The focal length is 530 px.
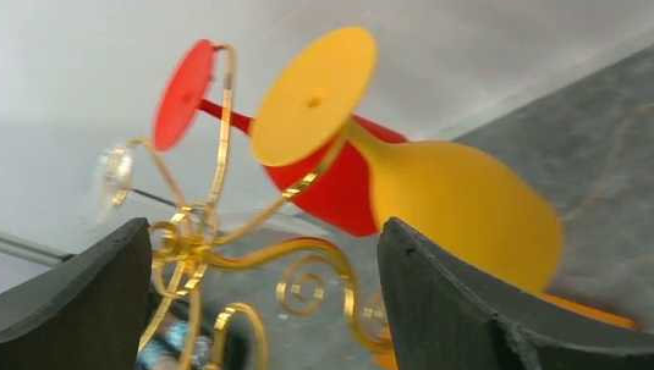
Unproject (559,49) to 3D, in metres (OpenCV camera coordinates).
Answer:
(0.224, -0.132, 0.534)

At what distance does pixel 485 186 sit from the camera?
0.278 metres

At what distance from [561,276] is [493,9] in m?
0.243

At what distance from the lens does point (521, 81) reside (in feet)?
1.865

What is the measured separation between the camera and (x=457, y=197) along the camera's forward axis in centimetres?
27.0

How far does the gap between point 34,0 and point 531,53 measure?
0.493 meters

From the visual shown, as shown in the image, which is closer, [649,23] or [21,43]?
[649,23]

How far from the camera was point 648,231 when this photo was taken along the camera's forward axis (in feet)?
1.437

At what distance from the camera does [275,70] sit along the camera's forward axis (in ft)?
1.854

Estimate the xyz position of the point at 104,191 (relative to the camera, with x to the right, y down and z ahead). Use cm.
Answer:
(-15.9, 0.4, 36.3)

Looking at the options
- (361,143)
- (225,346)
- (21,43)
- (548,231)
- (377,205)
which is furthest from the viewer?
(225,346)

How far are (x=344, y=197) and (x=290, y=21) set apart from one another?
0.234m

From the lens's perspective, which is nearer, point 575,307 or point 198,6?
point 575,307

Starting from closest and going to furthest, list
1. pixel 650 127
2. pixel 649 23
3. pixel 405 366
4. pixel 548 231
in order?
pixel 405 366 < pixel 548 231 < pixel 650 127 < pixel 649 23

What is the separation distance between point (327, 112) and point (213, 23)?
33.2 cm

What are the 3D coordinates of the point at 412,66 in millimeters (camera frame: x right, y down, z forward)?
(87, -124, 558)

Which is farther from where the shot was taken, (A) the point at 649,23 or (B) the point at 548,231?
(A) the point at 649,23

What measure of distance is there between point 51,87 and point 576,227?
57.2 cm

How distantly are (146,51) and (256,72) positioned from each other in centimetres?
12.0

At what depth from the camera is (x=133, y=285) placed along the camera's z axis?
12.3 cm

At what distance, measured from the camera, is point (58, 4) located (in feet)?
1.610

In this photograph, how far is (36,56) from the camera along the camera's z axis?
21.71 inches

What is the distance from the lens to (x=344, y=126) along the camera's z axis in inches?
8.59
